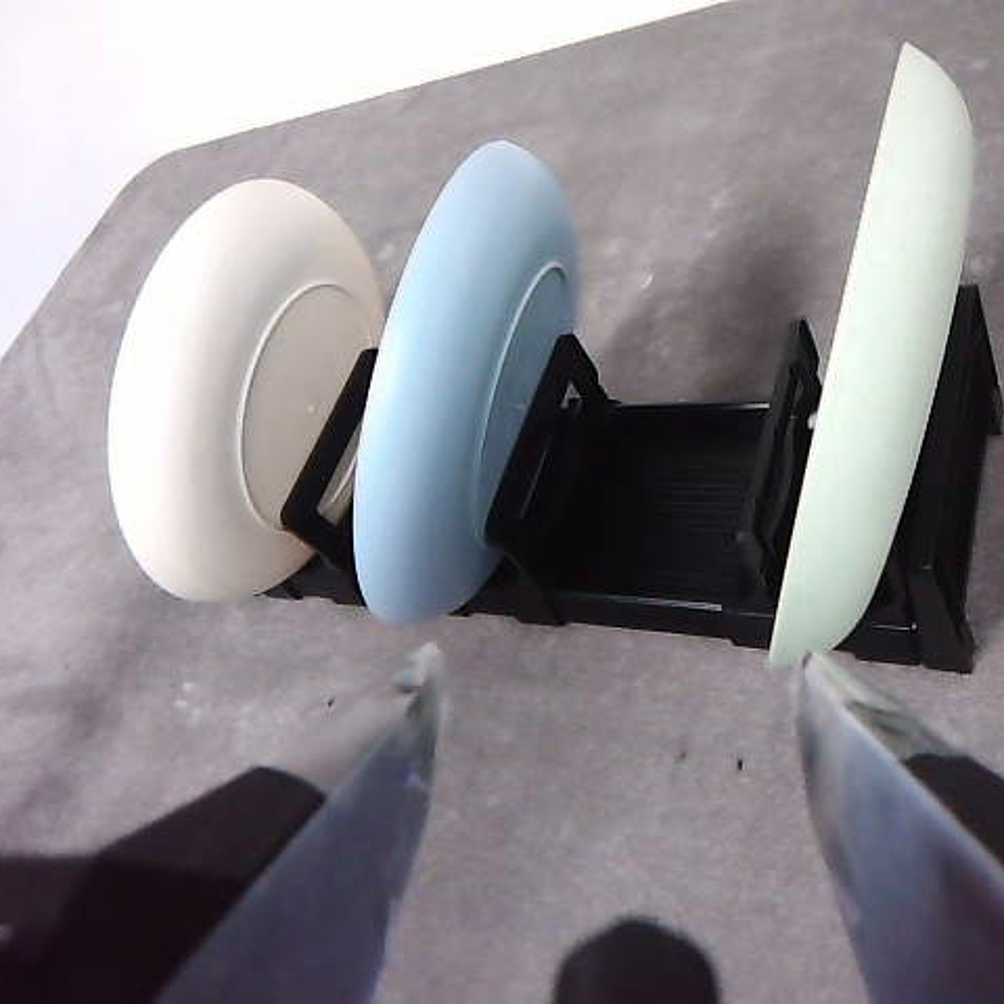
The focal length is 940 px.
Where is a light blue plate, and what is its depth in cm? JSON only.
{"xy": [486, 298], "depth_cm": 31.6}
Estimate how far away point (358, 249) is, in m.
0.482
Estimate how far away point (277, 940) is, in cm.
8.1
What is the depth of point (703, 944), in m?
0.335
